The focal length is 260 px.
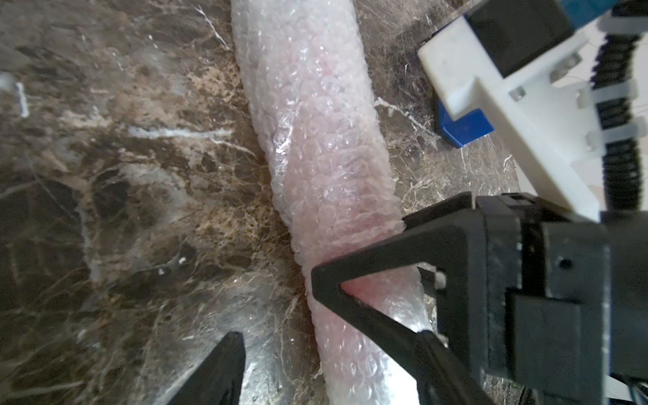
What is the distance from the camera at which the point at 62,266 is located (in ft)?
0.319

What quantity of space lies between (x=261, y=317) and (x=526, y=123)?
5.82 inches

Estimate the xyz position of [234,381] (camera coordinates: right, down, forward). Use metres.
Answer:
(-0.030, 0.056, 0.089)

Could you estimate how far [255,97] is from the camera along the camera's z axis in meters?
0.137

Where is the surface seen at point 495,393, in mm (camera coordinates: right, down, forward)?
(210, 219, 322)

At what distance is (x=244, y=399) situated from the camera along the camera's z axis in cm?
13.1

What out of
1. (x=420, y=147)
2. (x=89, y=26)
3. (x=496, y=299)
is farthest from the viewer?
(x=420, y=147)

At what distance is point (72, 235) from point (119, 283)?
0.024 metres

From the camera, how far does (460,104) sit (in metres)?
0.107

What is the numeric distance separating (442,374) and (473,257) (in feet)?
0.112

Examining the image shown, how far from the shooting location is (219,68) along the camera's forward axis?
149 mm

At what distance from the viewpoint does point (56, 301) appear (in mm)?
95

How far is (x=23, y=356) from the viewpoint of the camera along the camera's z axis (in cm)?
8.8

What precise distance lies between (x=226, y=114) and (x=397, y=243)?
0.113 meters

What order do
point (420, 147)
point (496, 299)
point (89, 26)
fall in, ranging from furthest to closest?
point (420, 147), point (89, 26), point (496, 299)

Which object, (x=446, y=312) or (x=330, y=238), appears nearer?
(x=446, y=312)

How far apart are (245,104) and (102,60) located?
0.065 meters

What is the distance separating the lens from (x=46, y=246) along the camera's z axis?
95 mm

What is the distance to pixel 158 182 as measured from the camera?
0.121m

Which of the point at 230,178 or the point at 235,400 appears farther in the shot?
the point at 230,178

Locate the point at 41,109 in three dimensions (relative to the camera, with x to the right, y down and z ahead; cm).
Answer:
(-10.7, -3.3, 10.0)

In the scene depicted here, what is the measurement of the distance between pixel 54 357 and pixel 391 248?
126 mm

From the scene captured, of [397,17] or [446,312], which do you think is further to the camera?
[397,17]
